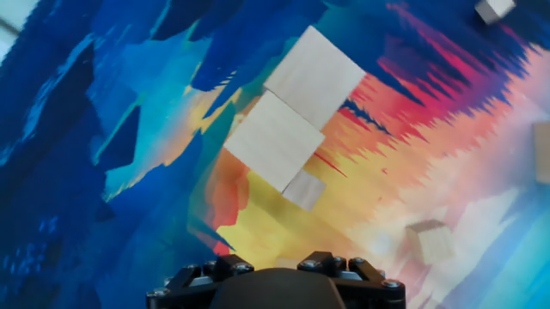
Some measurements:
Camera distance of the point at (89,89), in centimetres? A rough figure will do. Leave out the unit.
36
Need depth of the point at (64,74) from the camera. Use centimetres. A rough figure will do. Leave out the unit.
36
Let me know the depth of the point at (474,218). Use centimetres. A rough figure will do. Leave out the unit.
39
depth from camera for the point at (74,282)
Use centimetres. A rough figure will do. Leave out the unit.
36
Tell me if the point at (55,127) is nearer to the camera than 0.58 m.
Yes.
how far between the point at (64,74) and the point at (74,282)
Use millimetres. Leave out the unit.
193
